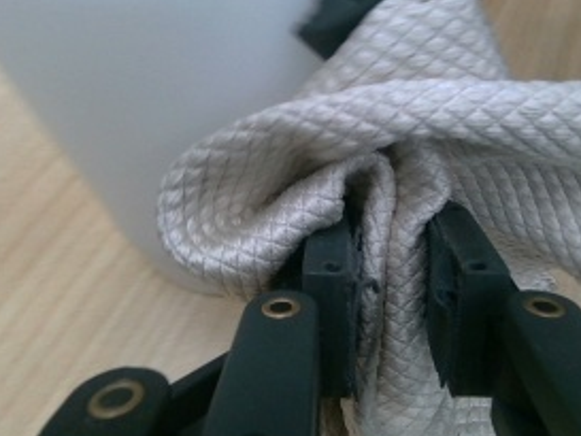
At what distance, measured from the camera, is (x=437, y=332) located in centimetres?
8.1

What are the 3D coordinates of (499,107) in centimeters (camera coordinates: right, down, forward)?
(3.7, -2.0, 7.8)

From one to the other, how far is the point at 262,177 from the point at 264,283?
0.073 ft

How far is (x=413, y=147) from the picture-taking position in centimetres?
9.4

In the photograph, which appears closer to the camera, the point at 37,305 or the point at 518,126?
the point at 518,126

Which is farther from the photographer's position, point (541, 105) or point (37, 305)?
point (37, 305)

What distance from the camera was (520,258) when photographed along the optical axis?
0.342 feet

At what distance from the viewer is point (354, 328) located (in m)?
0.08

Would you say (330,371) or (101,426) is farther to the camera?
(330,371)

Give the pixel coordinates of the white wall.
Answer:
(130, 81)

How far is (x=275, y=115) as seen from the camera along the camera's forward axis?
0.09 metres

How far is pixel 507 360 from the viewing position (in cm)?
6.9

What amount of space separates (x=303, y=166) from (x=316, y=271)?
2.7 cm

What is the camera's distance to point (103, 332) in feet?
0.53

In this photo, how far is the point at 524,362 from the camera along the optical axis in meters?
0.06

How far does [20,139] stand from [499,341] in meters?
0.20

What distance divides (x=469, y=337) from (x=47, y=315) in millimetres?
144

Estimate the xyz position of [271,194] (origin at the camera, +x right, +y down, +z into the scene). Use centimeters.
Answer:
(-0.4, -0.5, 10.2)
